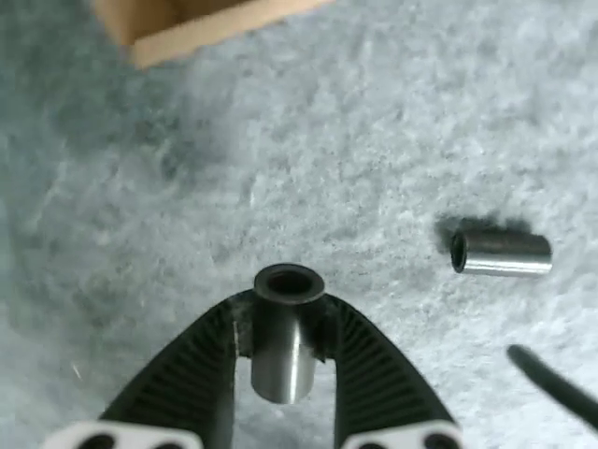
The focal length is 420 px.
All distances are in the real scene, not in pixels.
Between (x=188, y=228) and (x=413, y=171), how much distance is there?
0.312 feet

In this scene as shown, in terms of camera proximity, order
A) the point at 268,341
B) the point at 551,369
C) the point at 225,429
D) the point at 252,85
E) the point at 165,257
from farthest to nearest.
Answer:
the point at 551,369 → the point at 165,257 → the point at 252,85 → the point at 268,341 → the point at 225,429

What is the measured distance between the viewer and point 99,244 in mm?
180

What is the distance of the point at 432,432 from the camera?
75 millimetres

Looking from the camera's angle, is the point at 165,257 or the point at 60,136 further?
the point at 165,257

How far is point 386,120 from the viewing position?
0.157m

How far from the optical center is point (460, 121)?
15.7cm

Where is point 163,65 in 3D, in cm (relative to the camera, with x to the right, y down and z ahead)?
(-5.1, -5.5, 14.8)

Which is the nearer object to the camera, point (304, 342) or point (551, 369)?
point (304, 342)

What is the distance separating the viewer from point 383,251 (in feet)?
0.598

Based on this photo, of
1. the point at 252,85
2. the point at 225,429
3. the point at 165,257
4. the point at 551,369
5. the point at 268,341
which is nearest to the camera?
the point at 225,429

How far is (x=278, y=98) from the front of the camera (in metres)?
0.153

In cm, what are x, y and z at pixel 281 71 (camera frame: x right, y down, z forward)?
(-0.9, -5.4, 14.9)

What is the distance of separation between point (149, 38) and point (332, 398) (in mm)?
191

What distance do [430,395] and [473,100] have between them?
111 millimetres

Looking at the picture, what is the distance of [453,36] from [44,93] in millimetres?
145

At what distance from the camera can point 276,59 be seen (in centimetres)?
14.7

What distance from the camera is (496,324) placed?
20.0 centimetres

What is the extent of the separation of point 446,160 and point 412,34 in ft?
0.158

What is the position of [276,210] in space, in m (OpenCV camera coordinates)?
(-0.013, -0.006, 0.173)

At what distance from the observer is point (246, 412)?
228 millimetres

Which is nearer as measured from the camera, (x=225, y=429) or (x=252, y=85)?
(x=225, y=429)

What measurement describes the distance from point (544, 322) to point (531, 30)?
13.0 centimetres
